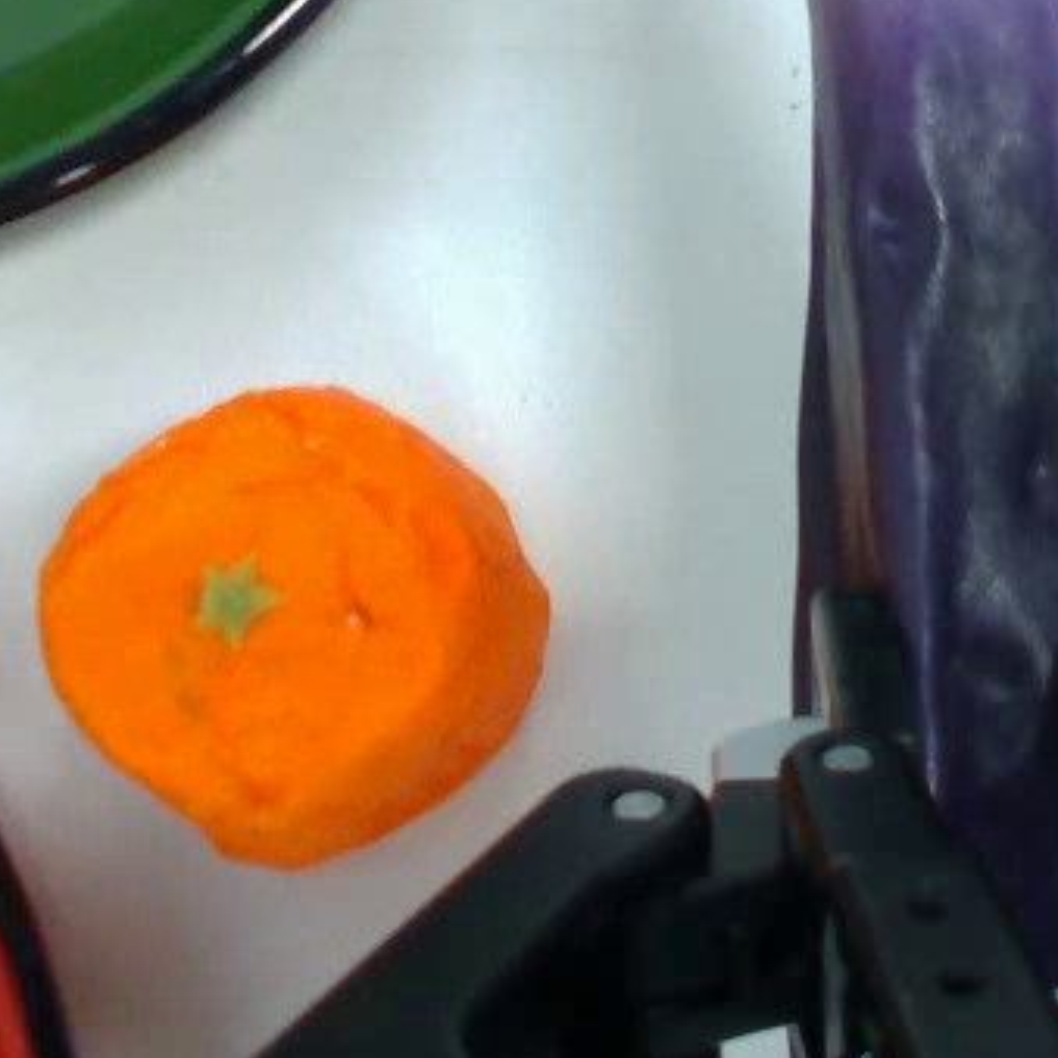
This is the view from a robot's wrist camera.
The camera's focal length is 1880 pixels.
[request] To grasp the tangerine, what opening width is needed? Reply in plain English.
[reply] About 6.1 cm, judging by the image.
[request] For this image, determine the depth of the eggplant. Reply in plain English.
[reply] Depth: 18.4 cm.
